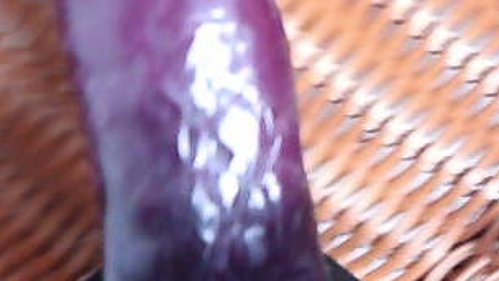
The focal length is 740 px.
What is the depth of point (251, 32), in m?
0.10
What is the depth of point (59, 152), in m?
0.16
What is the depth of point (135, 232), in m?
0.10
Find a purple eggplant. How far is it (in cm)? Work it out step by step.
Pixel: (214, 278)
Opposite edges: (93, 139), (296, 112)
Apparent size = √((296 − 93)² + (139 − 112)²) = 205 px
Physical size ≈ 2.7 cm
Depth = focal length × physical size ÷ apparent size = 740 × 2.7 ÷ 205 = 9.7 cm
